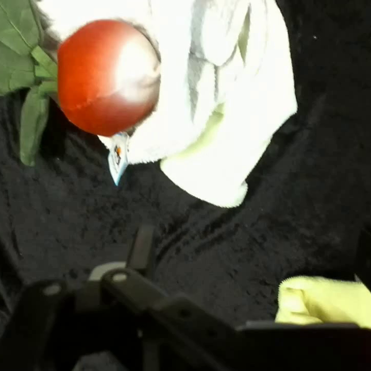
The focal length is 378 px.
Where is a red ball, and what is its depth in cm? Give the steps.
Pixel: (101, 77)
Edge pixels: (108, 19), (108, 138)
Size in pixels = 138 − 19 = 119 px
Real size ≈ 8.3 cm
Distance = focal length × real size / size in pixels = 378 × 8.3 / 119 = 26.4 cm
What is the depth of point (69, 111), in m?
0.270
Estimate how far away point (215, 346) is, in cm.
8.0
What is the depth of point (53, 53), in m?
0.306
